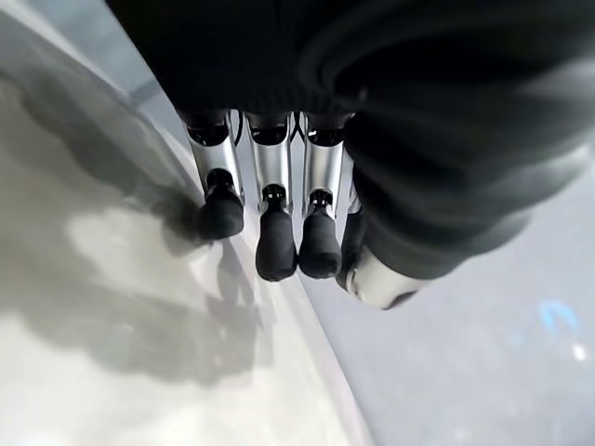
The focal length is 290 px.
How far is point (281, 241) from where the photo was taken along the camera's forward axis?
0.428ft

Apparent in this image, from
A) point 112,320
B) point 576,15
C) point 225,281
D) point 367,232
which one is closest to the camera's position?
point 576,15

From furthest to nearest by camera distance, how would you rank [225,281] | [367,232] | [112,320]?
1. [225,281]
2. [367,232]
3. [112,320]

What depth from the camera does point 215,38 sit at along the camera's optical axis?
62 mm

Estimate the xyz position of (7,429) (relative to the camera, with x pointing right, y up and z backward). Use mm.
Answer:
(-39, -25, -38)

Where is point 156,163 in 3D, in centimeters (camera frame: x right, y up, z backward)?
(-6.6, 3.4, -13.1)

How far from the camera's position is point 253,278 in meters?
0.16

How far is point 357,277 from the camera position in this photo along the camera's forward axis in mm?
115

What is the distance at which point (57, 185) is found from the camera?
69 millimetres

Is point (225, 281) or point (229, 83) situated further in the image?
point (225, 281)

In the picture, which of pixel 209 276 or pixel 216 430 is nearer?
pixel 216 430

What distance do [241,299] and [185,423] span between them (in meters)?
0.06

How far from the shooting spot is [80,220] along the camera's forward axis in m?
0.07

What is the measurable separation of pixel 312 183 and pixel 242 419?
0.325ft

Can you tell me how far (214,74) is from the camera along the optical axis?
0.235 feet

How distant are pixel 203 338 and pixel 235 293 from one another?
0.128 feet

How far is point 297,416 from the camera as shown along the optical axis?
126mm

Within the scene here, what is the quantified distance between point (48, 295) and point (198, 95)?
59 millimetres

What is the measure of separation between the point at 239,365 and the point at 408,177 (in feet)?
0.27

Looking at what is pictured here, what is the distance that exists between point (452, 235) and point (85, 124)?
0.383 ft

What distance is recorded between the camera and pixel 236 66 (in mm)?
68

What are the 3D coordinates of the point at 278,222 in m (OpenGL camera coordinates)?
(-0.012, 0.008, -0.138)

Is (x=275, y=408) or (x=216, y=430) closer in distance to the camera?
(x=216, y=430)
